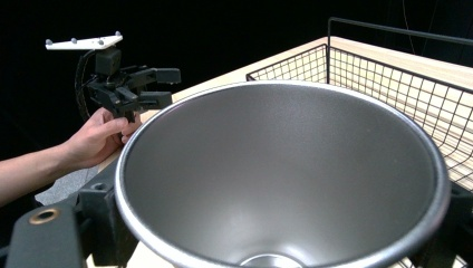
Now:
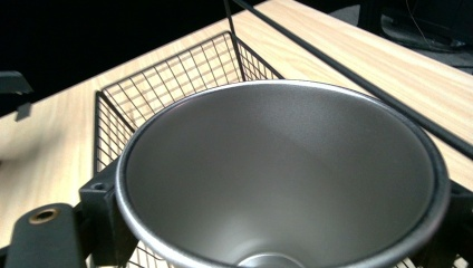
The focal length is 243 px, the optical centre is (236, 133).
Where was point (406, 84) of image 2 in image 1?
[447, 78]
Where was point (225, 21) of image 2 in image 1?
[290, 51]
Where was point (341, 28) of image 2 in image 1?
[387, 52]
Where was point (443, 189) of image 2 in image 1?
on the gripper
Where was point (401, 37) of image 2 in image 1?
hidden
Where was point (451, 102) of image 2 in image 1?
out of view
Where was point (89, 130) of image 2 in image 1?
hidden
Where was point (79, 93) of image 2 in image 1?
[185, 96]
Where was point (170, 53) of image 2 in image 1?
[252, 70]
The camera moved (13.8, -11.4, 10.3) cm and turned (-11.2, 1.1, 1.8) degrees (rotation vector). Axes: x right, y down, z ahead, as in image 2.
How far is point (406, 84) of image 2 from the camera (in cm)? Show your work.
In image 1: (447, 78)
Lens distortion: small
Corrected for the turn = (447, 78) rotated by (11.2, -1.1, -1.8) degrees = (450, 19)
Disparity in y = 19 - 84 = -65 px
Pixels from centre = 19 - 133 = -114 px
Depth = (focal length · move down - pixels from centre · move ahead) / disparity = (243 · (-11.4) - (-114) · 10.3) / (-65) = (-2770.2 - (-1174.2)) / (-65) = -1596 / (-65) = 24.6 cm
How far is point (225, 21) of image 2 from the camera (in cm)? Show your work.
In image 1: (290, 51)
Lens distortion: small
Corrected for the turn = (290, 51) rotated by (11.2, -1.1, -1.8) degrees = (286, -8)
Disparity in x = 286 - 225 = 61 px
Pixels from centre = 286 - 236 = 50 px
Depth = (focal length · move right - pixels from centre · move ahead) / disparity = (243 · 13.8 - 50 · 10.3) / 61 = (3353.4 - 515) / 61 = 2838.4 / 61 = 46.5 cm
